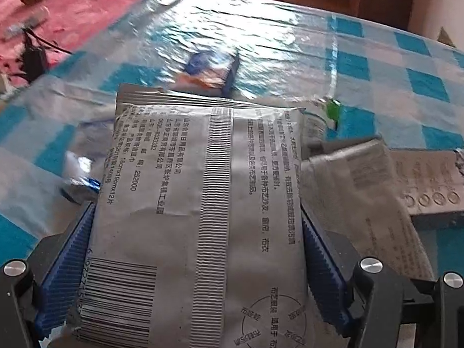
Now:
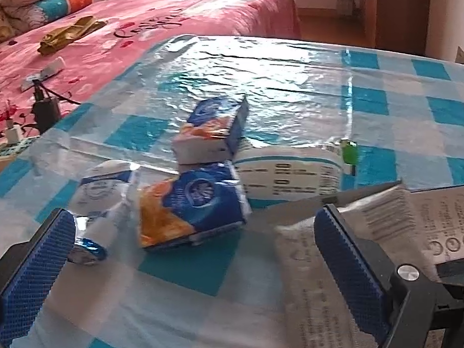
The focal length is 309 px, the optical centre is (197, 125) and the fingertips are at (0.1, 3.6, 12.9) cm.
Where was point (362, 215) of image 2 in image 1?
[345, 163]
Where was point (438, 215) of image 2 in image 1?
[411, 173]
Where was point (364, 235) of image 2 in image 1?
[347, 181]
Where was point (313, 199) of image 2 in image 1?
[301, 146]
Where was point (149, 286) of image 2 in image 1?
[150, 222]
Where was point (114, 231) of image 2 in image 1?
[115, 171]
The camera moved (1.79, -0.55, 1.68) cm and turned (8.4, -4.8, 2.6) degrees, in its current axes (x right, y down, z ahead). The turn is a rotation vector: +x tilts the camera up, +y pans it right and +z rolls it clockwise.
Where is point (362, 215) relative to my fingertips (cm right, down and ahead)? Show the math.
In image 1: (345, 163)
Lens distortion: too large to triangulate
Depth: about 14.4 cm
Right of the camera: about 8.9 cm
Down from the camera: about 4.8 cm
Offset = (right, down, depth) - fingertips = (8.9, 4.8, 14.4) - (0.1, 3.6, 12.9) = (8.8, 1.2, 1.5) cm
Is that point where the fingertips would close? no
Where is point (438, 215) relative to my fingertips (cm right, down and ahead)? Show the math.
In image 1: (411, 173)
Lens distortion: too large to triangulate
Depth: about 14.8 cm
Right of the camera: about 15.6 cm
Down from the camera: about 5.8 cm
Offset = (right, down, depth) - fingertips = (15.6, 5.8, 14.8) - (0.1, 3.6, 12.9) = (15.5, 2.2, 1.9) cm
Is that point where the fingertips would close? no
